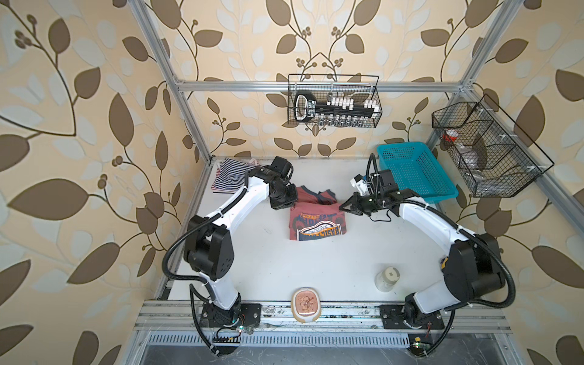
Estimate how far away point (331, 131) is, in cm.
114.1
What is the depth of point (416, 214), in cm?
57.5
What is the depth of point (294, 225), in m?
0.887
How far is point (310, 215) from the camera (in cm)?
83.1
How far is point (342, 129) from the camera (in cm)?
112.5
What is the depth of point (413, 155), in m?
1.177
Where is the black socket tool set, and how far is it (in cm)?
(336, 111), 84.5 cm
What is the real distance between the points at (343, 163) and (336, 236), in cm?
44.9
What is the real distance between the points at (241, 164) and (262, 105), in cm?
30.5
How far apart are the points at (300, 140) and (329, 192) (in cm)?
31.8
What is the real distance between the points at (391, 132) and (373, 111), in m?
0.333
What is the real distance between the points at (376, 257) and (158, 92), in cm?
106.7
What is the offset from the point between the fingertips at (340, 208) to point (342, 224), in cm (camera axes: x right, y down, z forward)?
1.3, 6.5, 2.6
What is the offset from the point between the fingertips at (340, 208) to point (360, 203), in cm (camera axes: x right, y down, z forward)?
5.3, -2.6, -8.8
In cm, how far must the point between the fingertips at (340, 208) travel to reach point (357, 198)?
10.7
